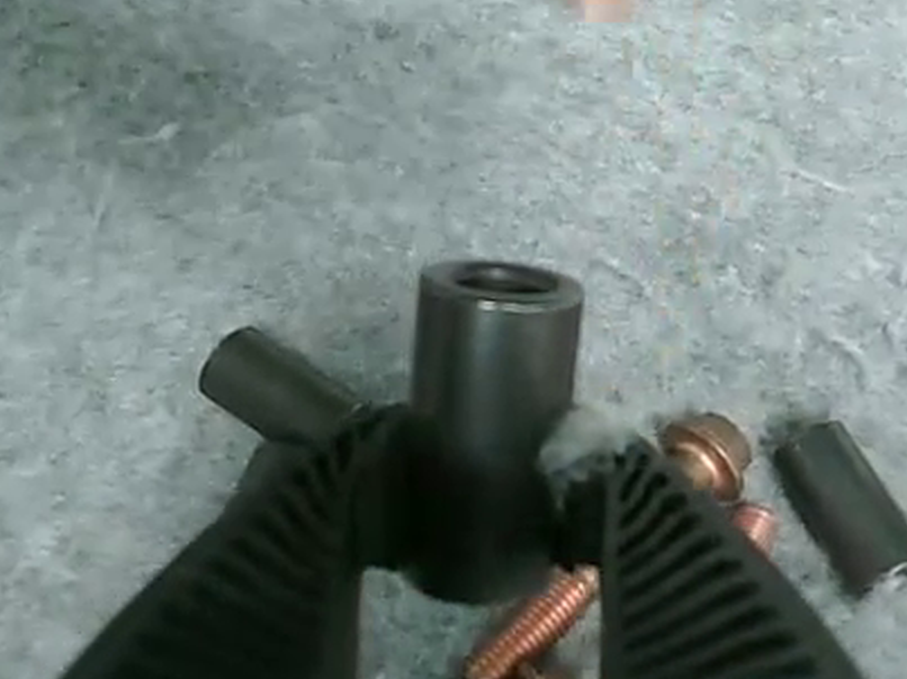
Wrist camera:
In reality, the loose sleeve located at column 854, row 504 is 0.019m wide.
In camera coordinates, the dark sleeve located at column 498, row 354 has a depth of 0.108m.
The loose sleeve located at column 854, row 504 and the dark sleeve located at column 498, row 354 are 0.128m apart.
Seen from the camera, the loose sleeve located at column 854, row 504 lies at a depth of 0.208m.
